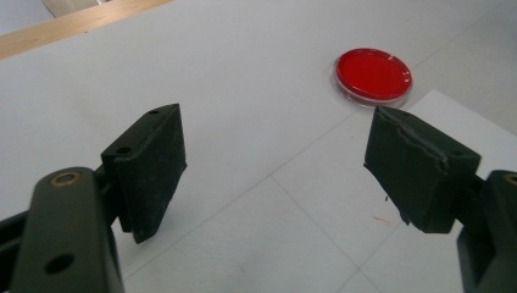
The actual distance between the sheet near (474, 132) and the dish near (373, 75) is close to 4.2 in.
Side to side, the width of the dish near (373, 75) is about 3.0 in.
